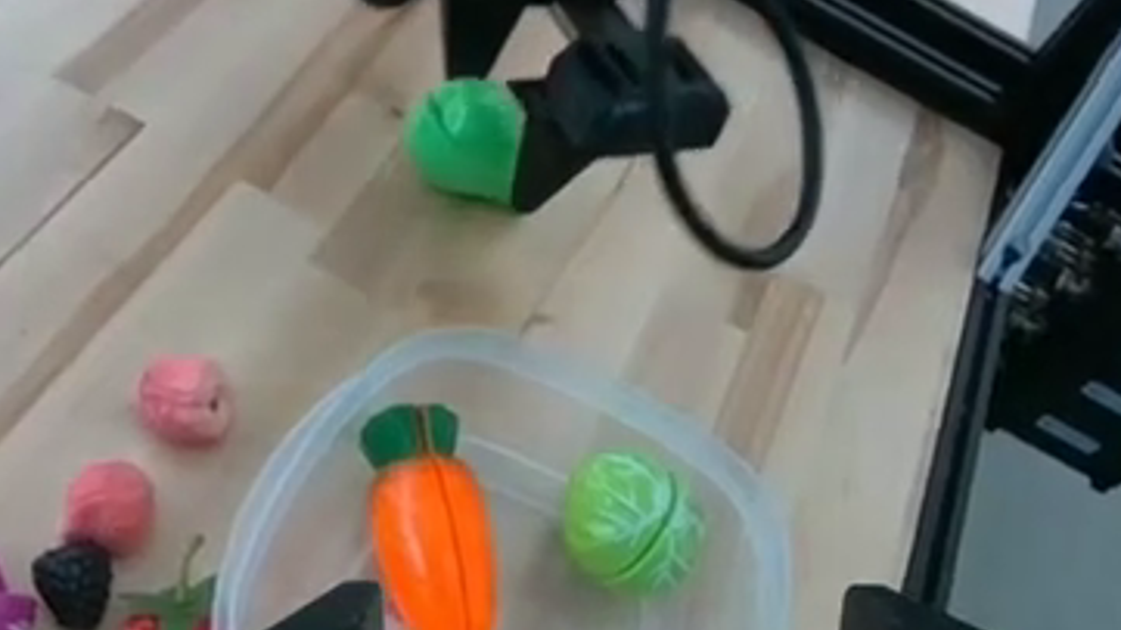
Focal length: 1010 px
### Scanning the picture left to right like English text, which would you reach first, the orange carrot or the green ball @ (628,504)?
The orange carrot

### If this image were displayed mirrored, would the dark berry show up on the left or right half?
Right

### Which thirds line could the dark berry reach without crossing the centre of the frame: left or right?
Left

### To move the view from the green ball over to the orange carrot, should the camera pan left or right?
Left

